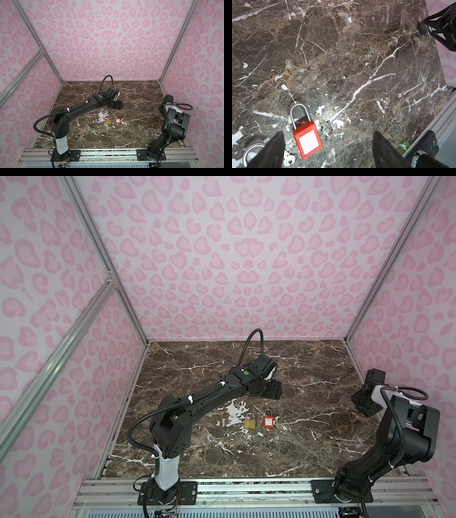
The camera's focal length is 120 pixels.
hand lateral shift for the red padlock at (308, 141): left: 3.1cm
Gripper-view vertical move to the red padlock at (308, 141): down
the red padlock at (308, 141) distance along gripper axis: 7.7cm
